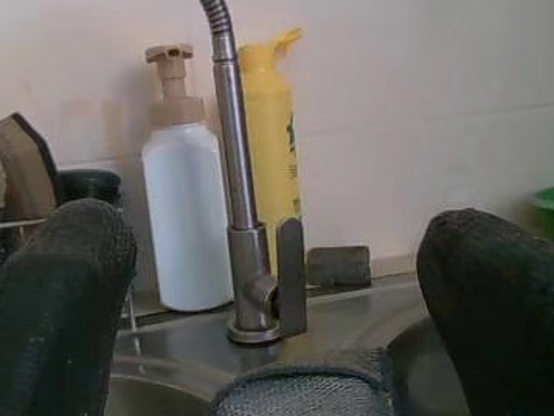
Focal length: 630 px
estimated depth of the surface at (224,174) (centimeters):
41
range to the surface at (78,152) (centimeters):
48
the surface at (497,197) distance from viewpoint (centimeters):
59
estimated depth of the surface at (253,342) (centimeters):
41
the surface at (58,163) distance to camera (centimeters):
48
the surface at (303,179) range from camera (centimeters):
54
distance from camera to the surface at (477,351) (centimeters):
9
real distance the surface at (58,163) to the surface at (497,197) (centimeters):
39
